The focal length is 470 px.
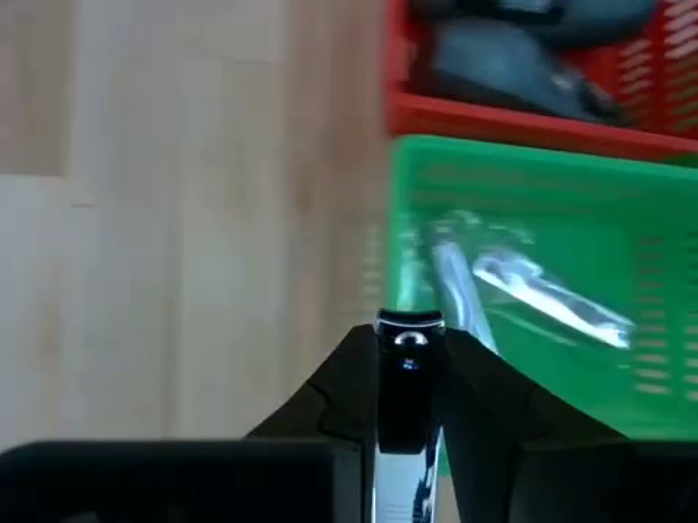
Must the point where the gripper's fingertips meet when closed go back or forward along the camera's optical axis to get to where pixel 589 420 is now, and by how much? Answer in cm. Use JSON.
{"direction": "back", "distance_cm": 4.5}

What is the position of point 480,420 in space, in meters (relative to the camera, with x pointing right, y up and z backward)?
(0.020, -0.024, -0.071)

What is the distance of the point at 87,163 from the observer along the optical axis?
0.638ft

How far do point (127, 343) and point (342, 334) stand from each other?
8.7 centimetres

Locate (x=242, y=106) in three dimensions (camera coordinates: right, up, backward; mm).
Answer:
(-47, 68, -209)

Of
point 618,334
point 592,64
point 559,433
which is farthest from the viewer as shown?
point 592,64

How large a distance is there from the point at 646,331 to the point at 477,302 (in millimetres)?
88

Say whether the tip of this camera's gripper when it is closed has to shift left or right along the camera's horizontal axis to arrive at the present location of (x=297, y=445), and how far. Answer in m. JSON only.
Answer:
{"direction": "left", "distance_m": 0.018}

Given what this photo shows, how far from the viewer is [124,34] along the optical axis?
203 mm

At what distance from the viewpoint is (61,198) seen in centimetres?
19.1

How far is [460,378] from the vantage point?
0.079 m

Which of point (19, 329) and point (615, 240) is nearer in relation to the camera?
point (19, 329)

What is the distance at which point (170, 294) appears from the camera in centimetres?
19.5

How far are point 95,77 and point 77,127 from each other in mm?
22

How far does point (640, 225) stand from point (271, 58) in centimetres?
19.4

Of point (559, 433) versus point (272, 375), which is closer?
point (559, 433)

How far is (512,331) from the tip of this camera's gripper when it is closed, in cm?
12.9

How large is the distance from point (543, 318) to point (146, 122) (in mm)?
199

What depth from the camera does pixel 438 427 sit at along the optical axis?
9.5 cm

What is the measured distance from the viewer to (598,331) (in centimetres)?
21.6

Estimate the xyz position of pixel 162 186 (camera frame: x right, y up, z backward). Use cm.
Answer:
(-7.8, 3.1, -19.9)

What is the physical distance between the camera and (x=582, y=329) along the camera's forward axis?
0.714ft

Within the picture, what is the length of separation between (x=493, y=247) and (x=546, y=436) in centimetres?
16.8

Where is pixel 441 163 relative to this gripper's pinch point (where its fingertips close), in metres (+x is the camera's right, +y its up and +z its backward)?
(0.020, 0.055, -0.064)

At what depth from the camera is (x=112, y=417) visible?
0.186m

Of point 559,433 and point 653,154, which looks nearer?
point 559,433

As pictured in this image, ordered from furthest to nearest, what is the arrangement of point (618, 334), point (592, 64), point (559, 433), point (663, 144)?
point (592, 64) → point (618, 334) → point (663, 144) → point (559, 433)
